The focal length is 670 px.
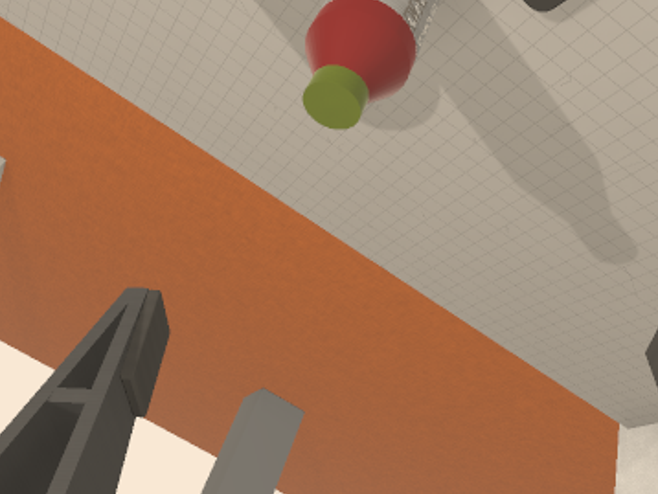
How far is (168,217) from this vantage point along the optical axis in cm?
254.8

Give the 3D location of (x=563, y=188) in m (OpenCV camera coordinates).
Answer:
(0.173, -0.045, 0.491)

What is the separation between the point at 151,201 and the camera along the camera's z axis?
8.188ft

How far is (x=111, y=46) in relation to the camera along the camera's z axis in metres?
0.54

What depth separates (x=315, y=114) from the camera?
0.33 m

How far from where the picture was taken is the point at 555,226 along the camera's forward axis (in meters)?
0.53

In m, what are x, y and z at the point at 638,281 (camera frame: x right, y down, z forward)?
(0.251, 0.027, 0.544)

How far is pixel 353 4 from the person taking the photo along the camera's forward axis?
1.062 ft

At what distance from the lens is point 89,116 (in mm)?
2215

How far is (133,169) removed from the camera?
237.5cm

